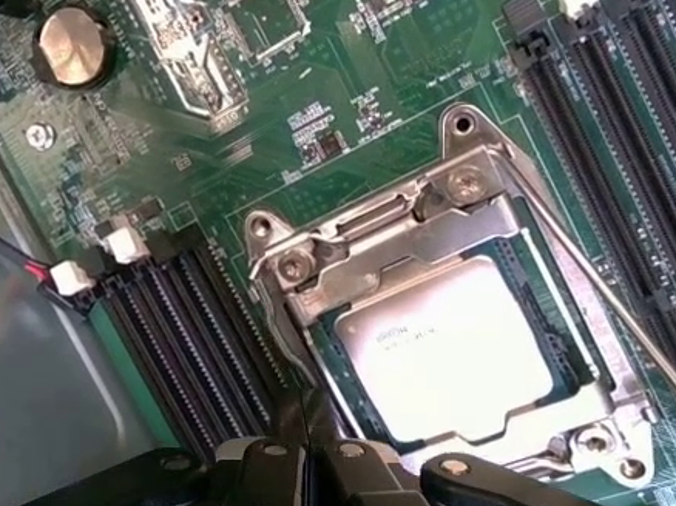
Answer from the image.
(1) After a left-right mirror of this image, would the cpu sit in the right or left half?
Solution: left
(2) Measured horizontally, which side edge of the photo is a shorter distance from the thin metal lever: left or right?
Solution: right
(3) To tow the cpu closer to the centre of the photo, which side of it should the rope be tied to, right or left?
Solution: left
